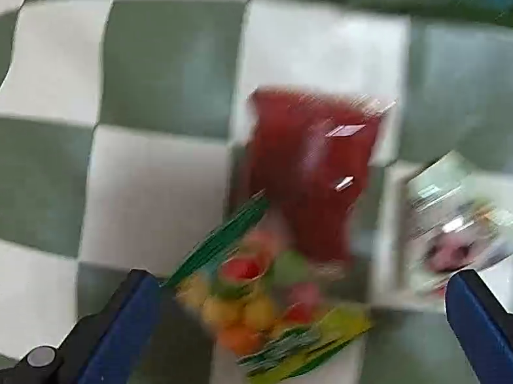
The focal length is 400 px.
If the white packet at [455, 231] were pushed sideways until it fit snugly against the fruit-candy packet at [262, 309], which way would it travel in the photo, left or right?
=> left
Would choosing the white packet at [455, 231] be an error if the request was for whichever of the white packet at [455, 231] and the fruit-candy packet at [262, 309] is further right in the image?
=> no
